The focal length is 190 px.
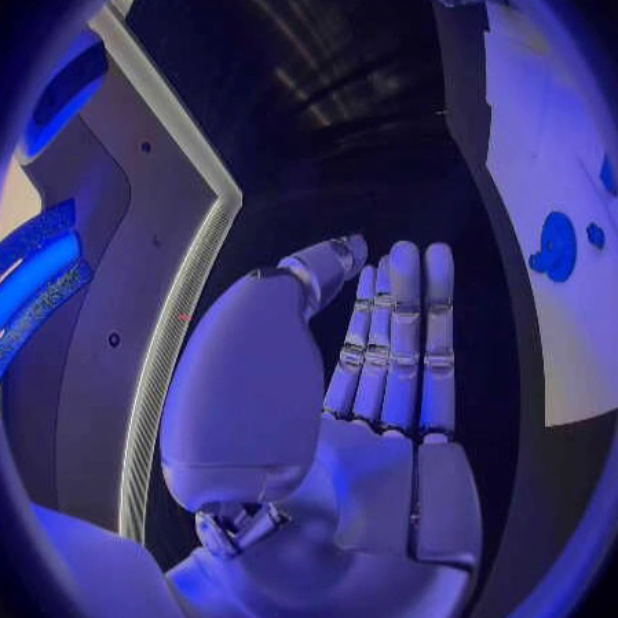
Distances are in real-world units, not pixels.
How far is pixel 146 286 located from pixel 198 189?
2.801 feet

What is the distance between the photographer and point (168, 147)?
113.3 cm

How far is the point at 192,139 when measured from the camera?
130.4 cm

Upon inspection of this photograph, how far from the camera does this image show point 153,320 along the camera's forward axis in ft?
3.914

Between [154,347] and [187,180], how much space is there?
1195mm

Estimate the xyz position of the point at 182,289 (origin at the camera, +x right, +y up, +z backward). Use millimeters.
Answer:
(-1061, 130, -1354)

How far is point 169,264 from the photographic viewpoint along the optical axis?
1.294 m

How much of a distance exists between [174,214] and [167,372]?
41.94 inches

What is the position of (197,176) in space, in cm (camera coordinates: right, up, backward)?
(-105.7, 99.8, -141.6)

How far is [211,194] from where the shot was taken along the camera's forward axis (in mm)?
1555

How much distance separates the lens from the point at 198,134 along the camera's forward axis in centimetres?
135.3

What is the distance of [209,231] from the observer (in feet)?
5.033

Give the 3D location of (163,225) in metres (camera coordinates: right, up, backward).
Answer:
(-1.213, 0.557, -1.215)

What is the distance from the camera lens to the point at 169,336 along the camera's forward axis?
127.1 centimetres

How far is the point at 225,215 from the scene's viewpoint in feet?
5.430

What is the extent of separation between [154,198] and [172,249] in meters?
0.389
